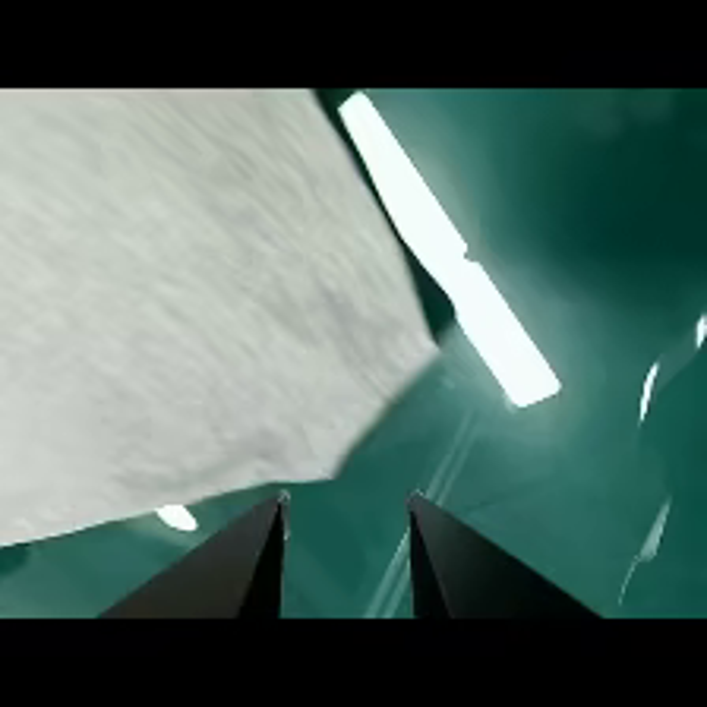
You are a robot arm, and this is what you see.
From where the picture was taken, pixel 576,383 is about 21 cm away.
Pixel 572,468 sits 23 cm from the camera.
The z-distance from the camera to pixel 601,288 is 20 cm.
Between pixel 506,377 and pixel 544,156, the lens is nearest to pixel 544,156.
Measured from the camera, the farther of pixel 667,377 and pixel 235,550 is pixel 667,377.
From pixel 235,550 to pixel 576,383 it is 13 cm.
